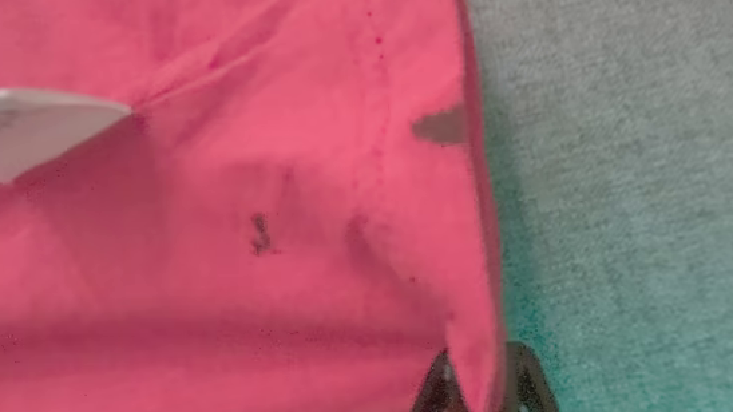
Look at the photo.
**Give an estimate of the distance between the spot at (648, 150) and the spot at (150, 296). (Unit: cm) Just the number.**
8.8

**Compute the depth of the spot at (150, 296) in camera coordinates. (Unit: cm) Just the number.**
11.7

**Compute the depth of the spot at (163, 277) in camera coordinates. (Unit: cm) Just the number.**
11.7

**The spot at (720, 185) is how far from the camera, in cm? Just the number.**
10.4

